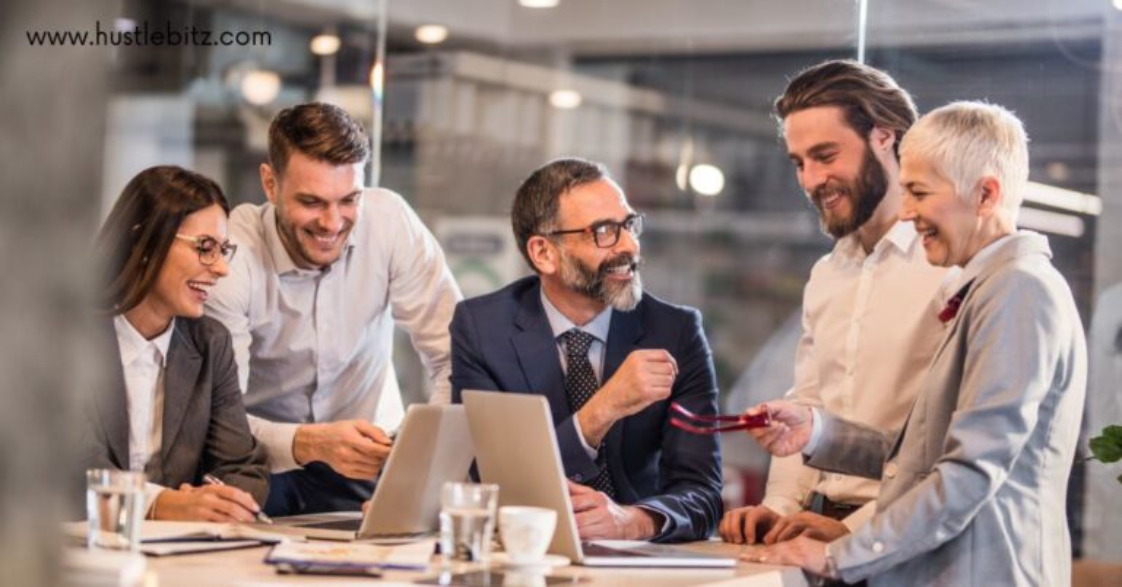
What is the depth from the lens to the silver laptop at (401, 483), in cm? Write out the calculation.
Edge pixels: (463, 406), (347, 540)
Actual size across the line of sight: about 31.5 cm
Size in pixels = sqrt((463 - 347)^2 + (540 - 406)^2) = 177 px
Focal length: about 1460 px
Depth = focal length * actual size / size in pixels = 1460 * 31.5 / 177 = 259.8 cm
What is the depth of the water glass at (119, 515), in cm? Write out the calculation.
Edge pixels: (115, 469), (115, 548)
Actual size across the line of sight: about 11.3 cm
Size in pixels = 548 - 469 = 79 px
Depth = focal length * actual size / size in pixels = 1460 * 11.3 / 79 = 208.8 cm
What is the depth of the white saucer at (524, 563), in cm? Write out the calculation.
Edge pixels: (491, 559), (571, 563)
Actual size across the line of sight: about 11.8 cm
Size in pixels = sqrt((571 - 491)^2 + (563 - 559)^2) = 80 px
Depth = focal length * actual size / size in pixels = 1460 * 11.8 / 80 = 215.3 cm
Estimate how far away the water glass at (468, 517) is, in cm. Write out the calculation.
Edge pixels: (468, 482), (468, 562)
Actual size across the line of sight: about 12.0 cm
Size in pixels = 562 - 482 = 80 px
Depth = focal length * actual size / size in pixels = 1460 * 12.0 / 80 = 219.0 cm
